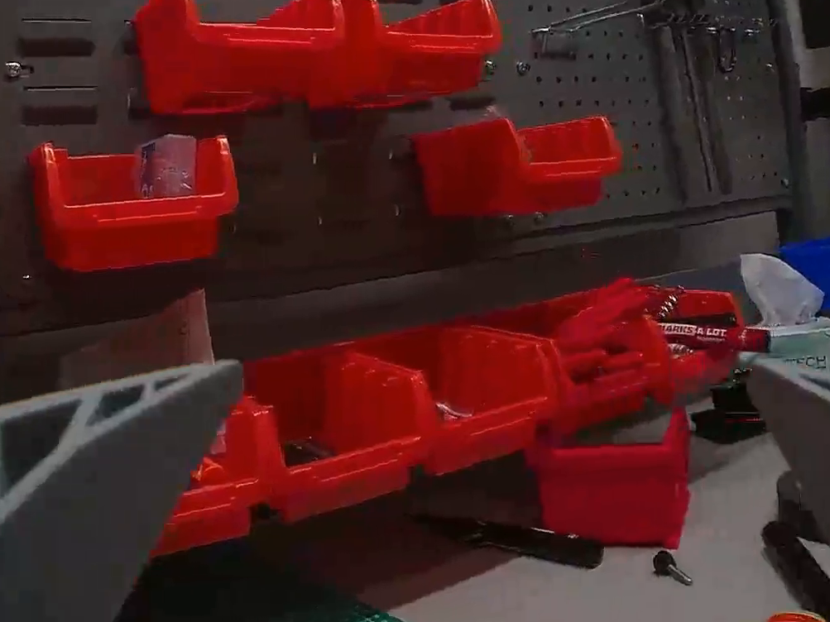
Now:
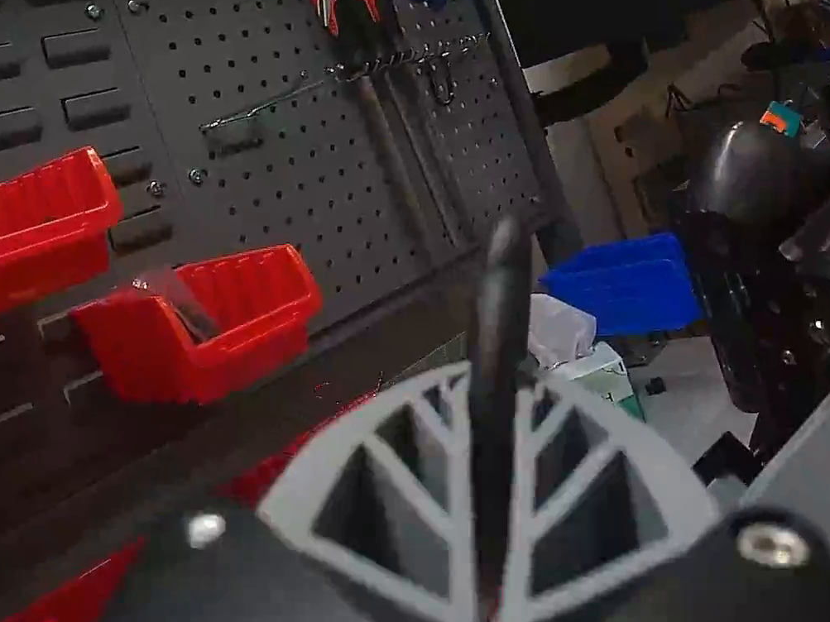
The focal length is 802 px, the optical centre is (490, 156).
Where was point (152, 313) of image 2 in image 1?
[497, 132]
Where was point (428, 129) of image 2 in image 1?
[706, 88]
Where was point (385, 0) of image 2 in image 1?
out of view
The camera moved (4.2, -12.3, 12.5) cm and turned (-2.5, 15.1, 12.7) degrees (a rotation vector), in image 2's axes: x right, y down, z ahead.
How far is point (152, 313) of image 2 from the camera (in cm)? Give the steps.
In image 1: (497, 132)
Lens distortion: too large to triangulate
Estimated depth ≈ 47.3 cm
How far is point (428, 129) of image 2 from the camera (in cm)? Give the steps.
In image 1: (706, 88)
Lens distortion: small
Corrected for the turn = (706, 88) rotated by (2.5, -15.1, -12.7) degrees = (469, 34)
Parallax in y = 34 − 129 = -95 px
Pixels from centre = 34 − 156 = -122 px
Depth = (focal length × move down − pixels from centre × move ahead) / parallax = (802 × (-12.3) − (-122) × 12.5) / (-95) = (-9864.6 − (-1525)) / (-95) = -8339.6 / (-95) = 87.8 cm
